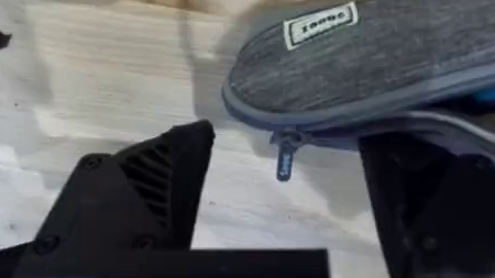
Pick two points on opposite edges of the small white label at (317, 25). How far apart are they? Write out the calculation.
Physical span ≈ 3.7 cm
Edges: (284, 37), (356, 13)
Span in pixels = √((356 − 284)² + (37 − 13)²) = 76 px
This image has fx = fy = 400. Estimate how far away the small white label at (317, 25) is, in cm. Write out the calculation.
Distance = focal length × physical span ÷ span in pixels = 400 × 3.7 ÷ 76 = 19.5 cm
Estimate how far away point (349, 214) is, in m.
0.29
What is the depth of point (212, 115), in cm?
27.1
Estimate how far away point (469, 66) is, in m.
0.15
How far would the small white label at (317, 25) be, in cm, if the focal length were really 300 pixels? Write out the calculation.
Distance = focal length × physical span ÷ span in pixels = 300 × 3.7 ÷ 76 = 14.6 cm
